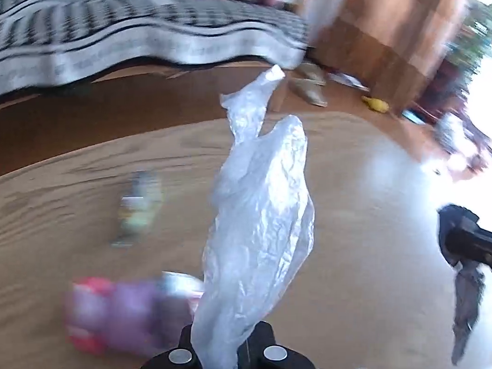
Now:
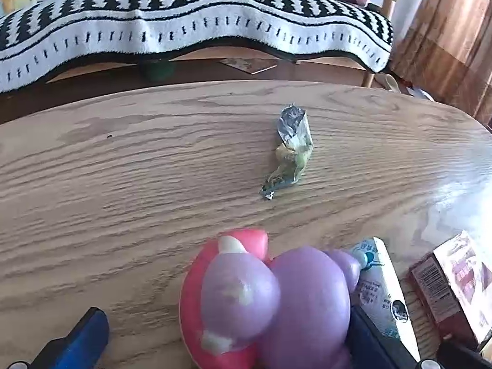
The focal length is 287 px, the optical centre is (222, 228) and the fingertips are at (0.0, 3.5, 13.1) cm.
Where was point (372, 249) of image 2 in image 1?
[172, 281]
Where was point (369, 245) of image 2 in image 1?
[171, 282]
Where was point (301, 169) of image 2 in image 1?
[141, 227]
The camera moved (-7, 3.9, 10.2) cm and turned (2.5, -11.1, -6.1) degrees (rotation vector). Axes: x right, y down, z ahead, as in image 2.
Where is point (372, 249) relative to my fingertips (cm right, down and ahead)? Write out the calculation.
In image 1: (172, 281)
Lens distortion: too large to triangulate
Depth ~ 12.1 cm
Right of the camera ~ 7.1 cm
Down from the camera ~ 1.0 cm
From the fingertips = (right, down, depth) - fingertips = (7.1, 1.0, 12.1) - (0.0, 3.5, 13.1) = (7.1, -2.5, -1.0) cm
Between the fingers? no
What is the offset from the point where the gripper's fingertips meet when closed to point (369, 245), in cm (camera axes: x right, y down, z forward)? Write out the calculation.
In image 1: (171, 282)
Lens distortion: too large to triangulate
Depth ~ 12.4 cm
Right of the camera ~ 7.0 cm
Down from the camera ~ 0.8 cm
From the fingertips = (right, down, depth) - fingertips = (7.0, 0.8, 12.4) - (0.0, 3.5, 13.1) = (7.0, -2.7, -0.7) cm
Between the fingers? no
